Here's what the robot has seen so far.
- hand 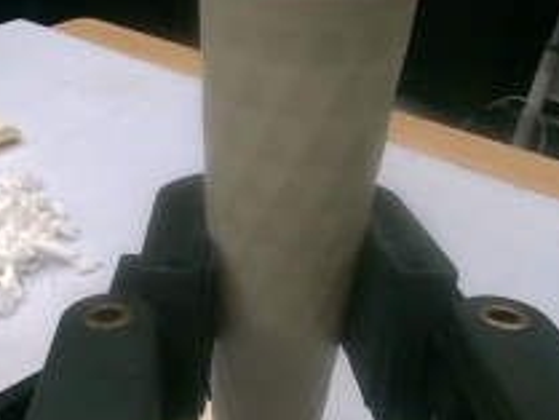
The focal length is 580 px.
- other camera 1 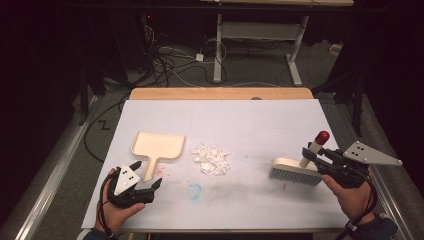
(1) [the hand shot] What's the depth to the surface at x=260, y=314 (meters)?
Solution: 0.085
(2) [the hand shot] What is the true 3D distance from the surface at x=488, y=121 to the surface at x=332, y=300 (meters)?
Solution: 1.847
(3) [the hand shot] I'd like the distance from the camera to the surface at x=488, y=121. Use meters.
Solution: 1.808
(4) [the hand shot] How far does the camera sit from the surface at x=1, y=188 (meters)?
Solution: 0.375
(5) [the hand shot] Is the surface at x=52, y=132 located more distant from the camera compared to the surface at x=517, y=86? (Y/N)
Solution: N
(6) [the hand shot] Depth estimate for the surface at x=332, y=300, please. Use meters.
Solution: 0.087
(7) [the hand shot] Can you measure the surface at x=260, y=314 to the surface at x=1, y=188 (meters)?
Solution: 0.345
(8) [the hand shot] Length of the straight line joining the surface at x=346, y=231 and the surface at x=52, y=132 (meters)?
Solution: 0.441
